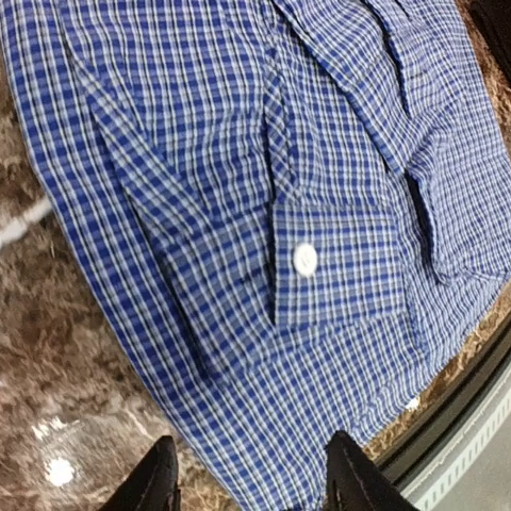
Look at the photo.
Question: Relative to the fingertips, is the white button @ 305,258 or the cloth @ 208,137 nearer?
Answer: the white button

